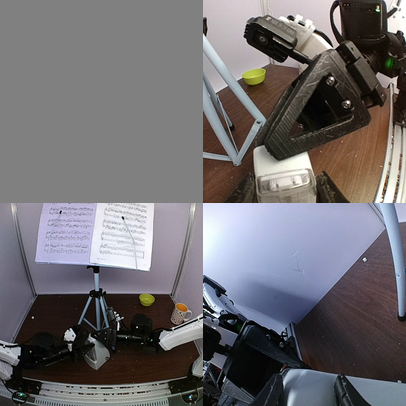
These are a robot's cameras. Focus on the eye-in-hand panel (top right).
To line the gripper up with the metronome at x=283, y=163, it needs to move 0.2 cm to the left.
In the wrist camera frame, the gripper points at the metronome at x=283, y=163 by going up.
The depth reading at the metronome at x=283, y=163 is 8.4 cm.
